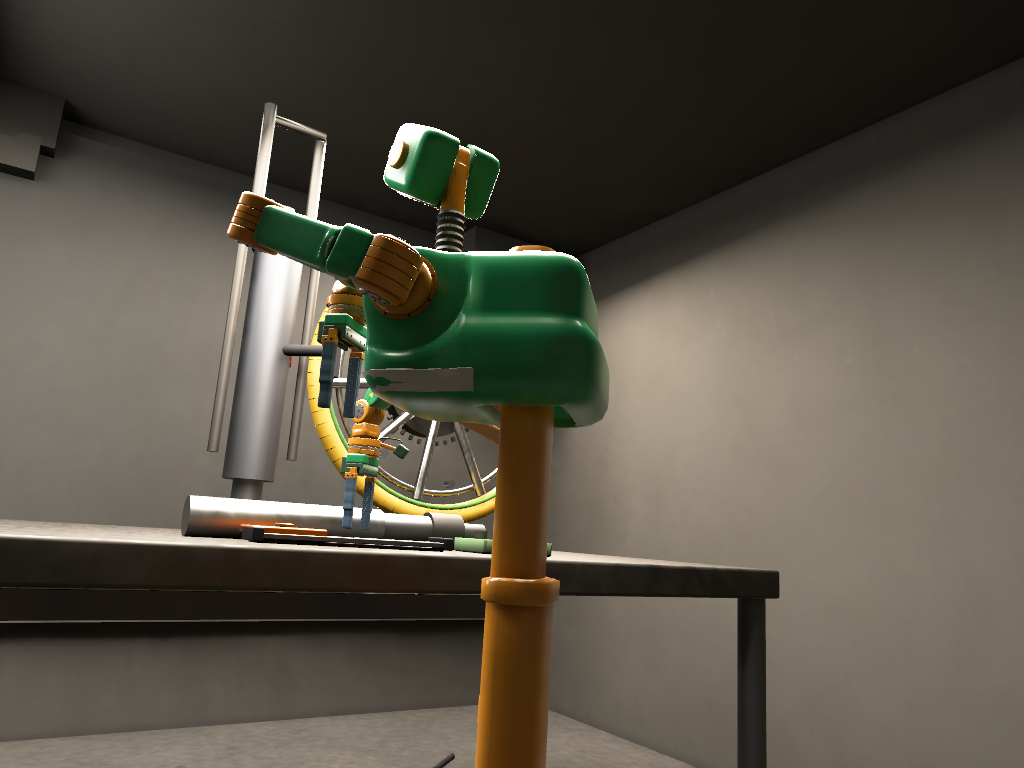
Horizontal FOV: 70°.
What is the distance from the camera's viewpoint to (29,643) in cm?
288.6

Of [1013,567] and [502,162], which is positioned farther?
[502,162]

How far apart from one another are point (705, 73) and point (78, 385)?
2.742 m

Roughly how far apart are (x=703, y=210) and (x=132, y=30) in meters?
2.503

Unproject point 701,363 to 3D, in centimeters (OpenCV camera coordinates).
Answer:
(88.1, -9.5, 340.4)

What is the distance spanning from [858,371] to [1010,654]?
40.75 inches

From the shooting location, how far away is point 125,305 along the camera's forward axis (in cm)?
314.9

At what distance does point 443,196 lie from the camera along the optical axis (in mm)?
1137

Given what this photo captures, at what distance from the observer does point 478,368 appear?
3.021ft

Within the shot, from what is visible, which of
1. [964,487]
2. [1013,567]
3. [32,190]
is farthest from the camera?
[32,190]

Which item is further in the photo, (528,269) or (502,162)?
(502,162)

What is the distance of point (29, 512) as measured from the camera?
9.389 feet

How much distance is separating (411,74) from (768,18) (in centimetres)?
125.6

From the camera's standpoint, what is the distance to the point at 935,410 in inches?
97.49

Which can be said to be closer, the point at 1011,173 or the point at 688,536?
the point at 1011,173

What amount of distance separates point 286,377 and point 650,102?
170.6 centimetres

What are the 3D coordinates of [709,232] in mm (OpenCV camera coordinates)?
(944, -724, 3500)

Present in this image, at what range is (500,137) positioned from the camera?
3.123m

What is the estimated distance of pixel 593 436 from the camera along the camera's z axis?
3.977 m

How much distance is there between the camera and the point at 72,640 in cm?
296.5

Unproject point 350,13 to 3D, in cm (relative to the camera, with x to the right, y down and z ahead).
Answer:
(-53.5, -122.8, 242.7)

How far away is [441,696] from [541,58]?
120.80 inches

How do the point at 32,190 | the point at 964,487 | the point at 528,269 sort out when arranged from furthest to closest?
the point at 32,190 → the point at 964,487 → the point at 528,269
